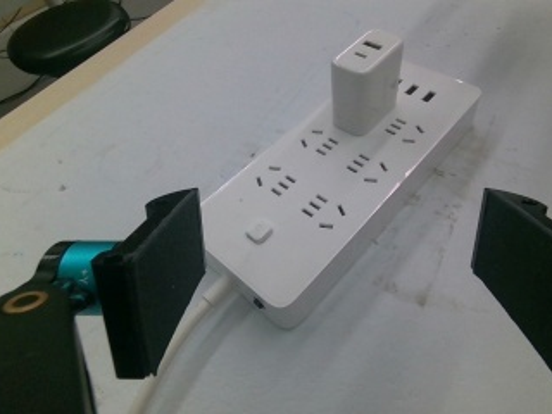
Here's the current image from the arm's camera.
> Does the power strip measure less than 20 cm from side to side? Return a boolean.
True
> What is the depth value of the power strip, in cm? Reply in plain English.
The camera is separated from the power strip by 21.6 cm.
